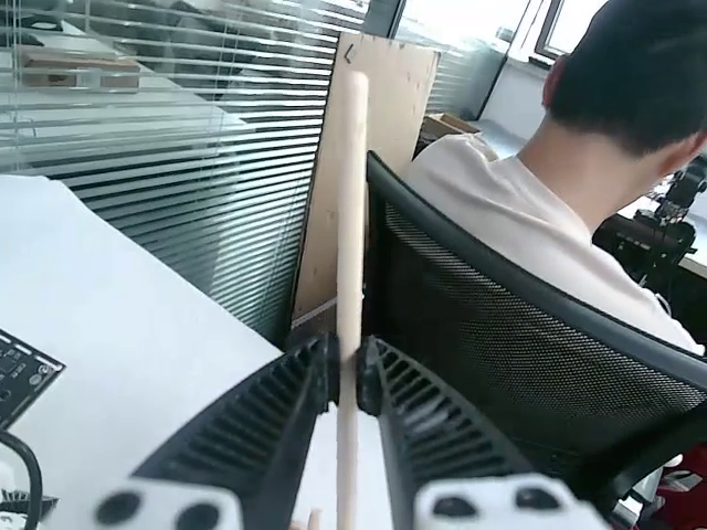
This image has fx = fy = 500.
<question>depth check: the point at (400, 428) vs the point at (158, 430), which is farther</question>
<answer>The point at (158, 430)</answer>
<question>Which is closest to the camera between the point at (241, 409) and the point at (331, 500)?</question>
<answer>The point at (241, 409)</answer>
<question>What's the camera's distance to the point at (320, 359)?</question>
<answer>12.4 centimetres</answer>
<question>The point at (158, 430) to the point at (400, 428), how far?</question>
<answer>38.6 centimetres</answer>
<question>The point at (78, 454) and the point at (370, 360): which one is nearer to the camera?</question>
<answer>The point at (370, 360)</answer>
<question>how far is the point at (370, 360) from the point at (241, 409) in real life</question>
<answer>3.3 centimetres</answer>
